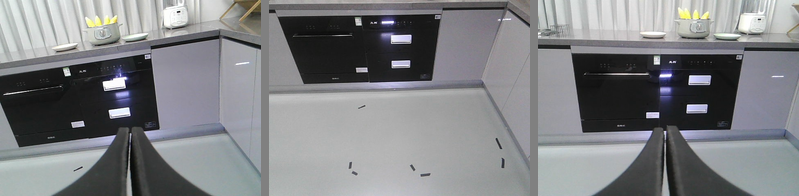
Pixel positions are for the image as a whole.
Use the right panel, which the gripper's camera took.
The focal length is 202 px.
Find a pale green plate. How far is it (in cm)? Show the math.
Pixel: (727, 36)
Edges: (713, 36), (739, 37)
Size in pixels = sqrt((739 - 713)**2 + (37 - 36)**2) = 26 px
True size ~ 17.7 cm
Distance from the camera = focal length * true size / size in pixels = 202 * 17.7 / 26 = 137.5 cm
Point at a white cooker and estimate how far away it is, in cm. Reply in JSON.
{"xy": [752, 22], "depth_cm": 176.0}
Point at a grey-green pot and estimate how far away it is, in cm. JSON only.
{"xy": [693, 28], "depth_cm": 141.4}
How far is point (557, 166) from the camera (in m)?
1.374
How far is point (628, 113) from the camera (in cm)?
153.1
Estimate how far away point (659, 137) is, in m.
0.101
